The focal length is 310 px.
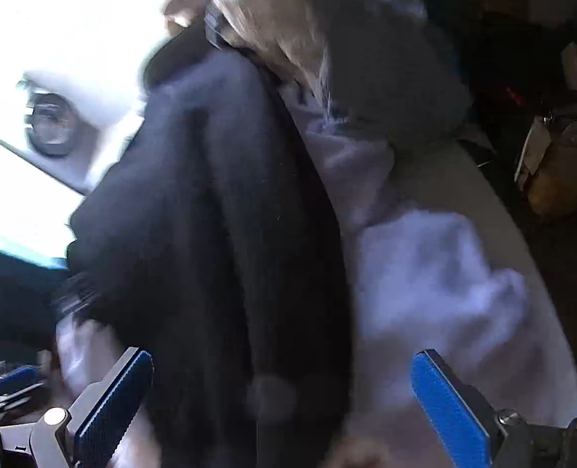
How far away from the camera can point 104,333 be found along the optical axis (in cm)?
15.3

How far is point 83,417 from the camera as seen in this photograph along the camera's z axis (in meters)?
0.059

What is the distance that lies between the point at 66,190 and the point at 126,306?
5.275 feet

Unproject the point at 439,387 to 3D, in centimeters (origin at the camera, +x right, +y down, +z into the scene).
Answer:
(5.0, 5.0, 8.3)

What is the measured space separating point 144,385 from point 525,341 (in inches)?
7.65

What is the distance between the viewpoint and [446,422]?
7.4 centimetres

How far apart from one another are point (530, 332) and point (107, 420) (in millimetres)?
206

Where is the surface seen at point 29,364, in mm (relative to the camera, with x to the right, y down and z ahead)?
(-153, 73, 121)

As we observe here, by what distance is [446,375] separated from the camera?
0.277 ft

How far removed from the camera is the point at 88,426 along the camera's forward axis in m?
0.057

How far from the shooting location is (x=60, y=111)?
124.6cm

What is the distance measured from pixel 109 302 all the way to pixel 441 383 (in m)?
0.175

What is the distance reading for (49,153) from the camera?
1.222 metres

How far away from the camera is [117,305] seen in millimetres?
158

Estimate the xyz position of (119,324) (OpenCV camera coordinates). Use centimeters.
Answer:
(-9.9, 5.2, 15.6)

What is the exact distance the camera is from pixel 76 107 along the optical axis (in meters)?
1.360
